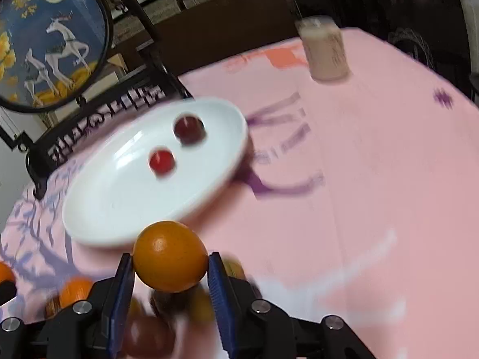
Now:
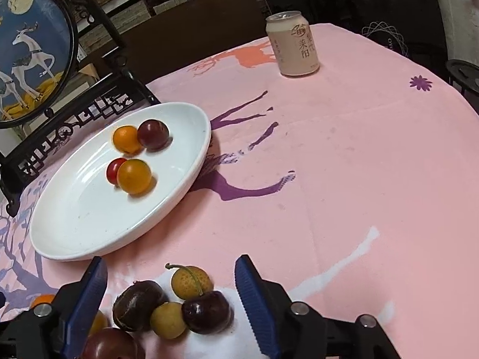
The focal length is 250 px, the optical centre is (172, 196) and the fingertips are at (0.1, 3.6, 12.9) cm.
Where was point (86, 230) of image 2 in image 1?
[120, 217]
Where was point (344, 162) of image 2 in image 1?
[368, 167]
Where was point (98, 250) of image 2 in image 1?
[132, 238]
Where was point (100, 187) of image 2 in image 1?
[134, 176]
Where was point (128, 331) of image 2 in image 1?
[163, 314]
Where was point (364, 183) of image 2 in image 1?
[385, 188]
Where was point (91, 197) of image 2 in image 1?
[124, 186]
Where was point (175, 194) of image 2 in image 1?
[210, 187]
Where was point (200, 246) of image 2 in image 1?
[234, 237]
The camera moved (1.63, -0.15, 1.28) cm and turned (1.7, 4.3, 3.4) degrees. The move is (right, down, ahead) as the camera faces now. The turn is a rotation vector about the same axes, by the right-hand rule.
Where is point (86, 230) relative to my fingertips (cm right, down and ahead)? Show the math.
Same point in image 1: (120, 217)
Lens distortion: too large to triangulate
Estimated depth ≈ 26.9 cm
Right of the camera ≈ -9.7 cm
Down from the camera ≈ 3.9 cm
From the fingertips = (right, down, depth) − fingertips = (-9.7, 3.9, 26.9) − (0.1, 3.6, 12.9) = (-9.8, 0.3, 14.0) cm
Between the fingers? no
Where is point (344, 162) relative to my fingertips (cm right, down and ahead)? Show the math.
Same point in image 1: (368, 167)
Lens distortion: too large to triangulate
Estimated depth ≈ 16.9 cm
Right of the camera ≈ 14.2 cm
Down from the camera ≈ -2.8 cm
From the fingertips = (right, down, depth) − fingertips = (14.2, -2.8, 16.9) − (0.1, 3.6, 12.9) = (14.1, -6.4, 4.0) cm
Between the fingers? no
